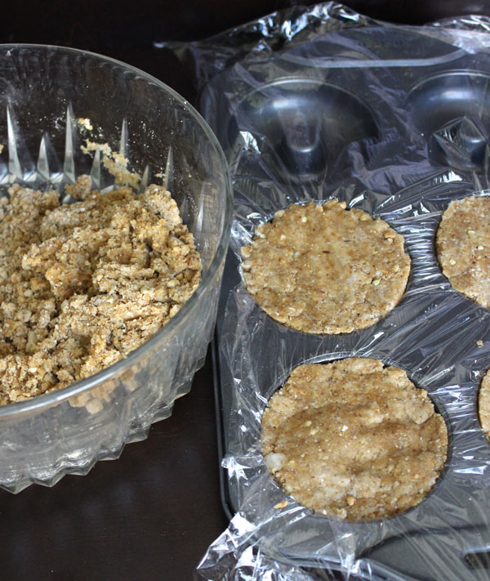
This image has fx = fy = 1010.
<question>Measure longest side of the muffin tin cavity at <305, 125>.
[1] 3.4 inches [2] 7.4 inches</question>
<answer>1</answer>
<question>The pressed dough round at <353, 440> — how wide is it in reality?
[1] 3.5 inches [2] 0.9 inches [3] 1.7 inches [4] 7.1 inches</question>
<answer>1</answer>
